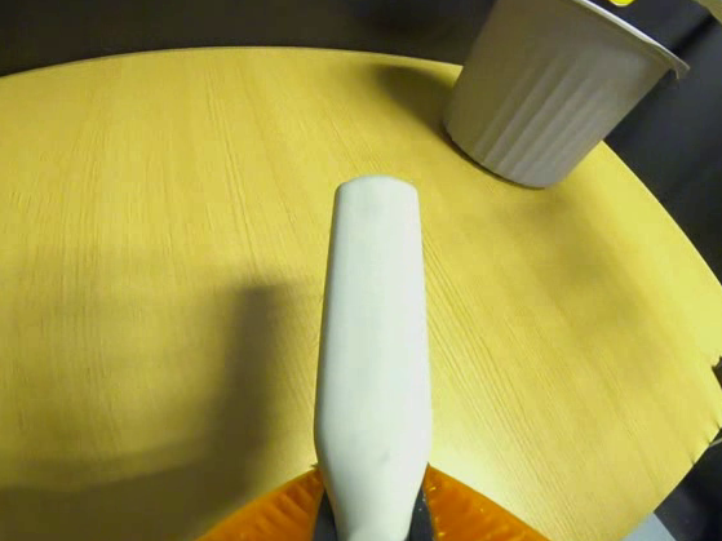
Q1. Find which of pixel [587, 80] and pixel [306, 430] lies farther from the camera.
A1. Pixel [587, 80]

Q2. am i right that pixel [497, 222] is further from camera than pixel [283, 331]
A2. Yes

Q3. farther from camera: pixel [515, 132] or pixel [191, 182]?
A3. Pixel [515, 132]

